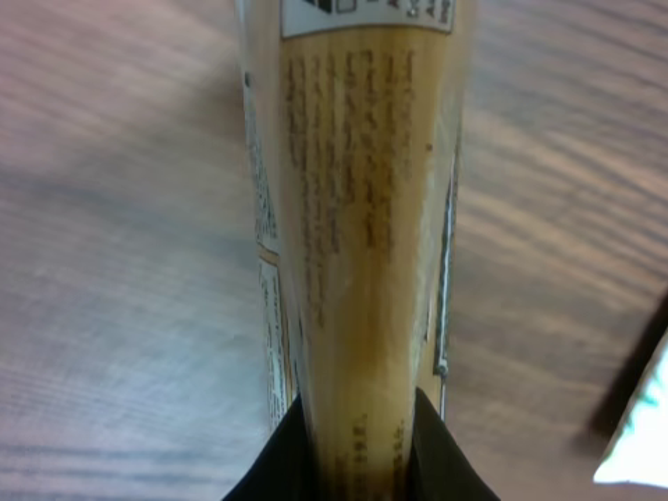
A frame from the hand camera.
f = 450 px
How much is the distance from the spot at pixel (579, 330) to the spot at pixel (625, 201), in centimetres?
approximately 6 cm

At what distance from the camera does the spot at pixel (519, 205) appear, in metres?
approximately 0.17 m

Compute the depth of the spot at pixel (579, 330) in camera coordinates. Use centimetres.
approximately 18 cm

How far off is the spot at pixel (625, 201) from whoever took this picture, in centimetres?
approximately 17 cm

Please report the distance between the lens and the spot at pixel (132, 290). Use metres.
approximately 0.17 m

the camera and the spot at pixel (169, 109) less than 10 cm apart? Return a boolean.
false

